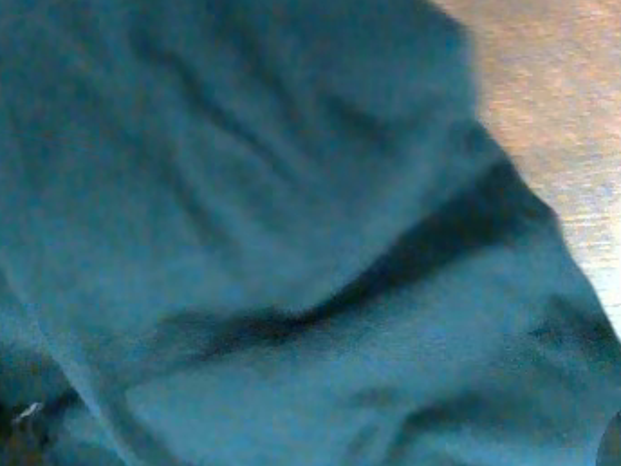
**How far does the arm still need to advance before the fingertips are even with the fabric at pixel <147, 206>?**
Estimated 4.5 in.

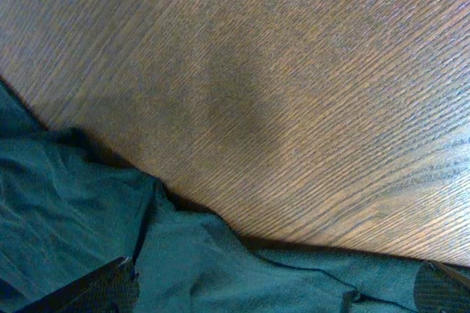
**How far does the arm still need to advance before the fingertips are even with the fabric at pixel <77, 212>?**
Estimated 4.6 in.

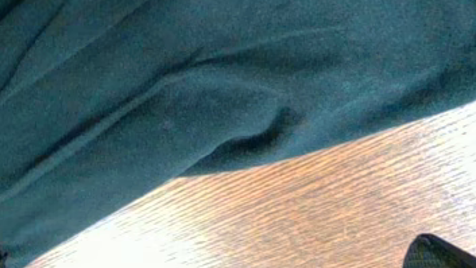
**How far does the arm still need to advance before the fingertips are even with the fabric at pixel <89, 26>?**
Estimated 5.1 in.

